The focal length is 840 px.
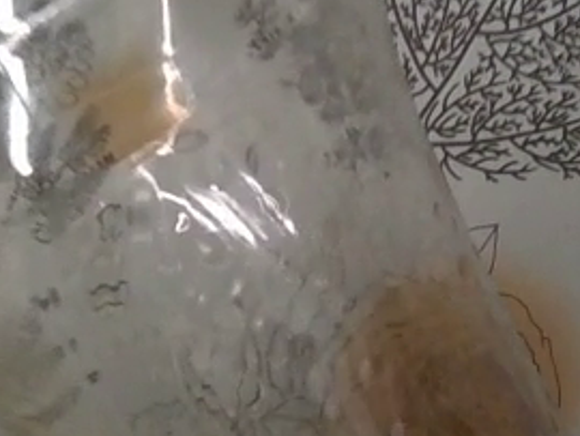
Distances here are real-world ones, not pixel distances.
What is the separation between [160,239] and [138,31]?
2.9 cm

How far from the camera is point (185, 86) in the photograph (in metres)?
0.117

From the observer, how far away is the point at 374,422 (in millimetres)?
118

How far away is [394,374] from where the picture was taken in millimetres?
119

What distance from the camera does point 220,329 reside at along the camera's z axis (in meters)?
0.116

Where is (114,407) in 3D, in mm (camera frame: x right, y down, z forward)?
(-24, 26, 116)

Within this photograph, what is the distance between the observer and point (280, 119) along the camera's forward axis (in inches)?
4.74

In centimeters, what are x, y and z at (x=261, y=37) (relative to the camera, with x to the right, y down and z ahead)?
(-0.4, -2.6, 12.0)

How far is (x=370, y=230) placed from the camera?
122 mm

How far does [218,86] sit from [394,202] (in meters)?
0.031

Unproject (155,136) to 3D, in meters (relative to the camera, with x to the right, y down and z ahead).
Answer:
(-0.019, -0.011, 0.116)

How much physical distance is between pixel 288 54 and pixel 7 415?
0.213ft

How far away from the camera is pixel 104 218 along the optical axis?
0.114 meters

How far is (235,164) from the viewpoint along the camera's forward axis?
0.117 m

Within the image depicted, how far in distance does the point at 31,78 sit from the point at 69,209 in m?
0.018

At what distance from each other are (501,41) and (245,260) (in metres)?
0.051

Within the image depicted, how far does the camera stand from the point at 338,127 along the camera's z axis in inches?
4.82
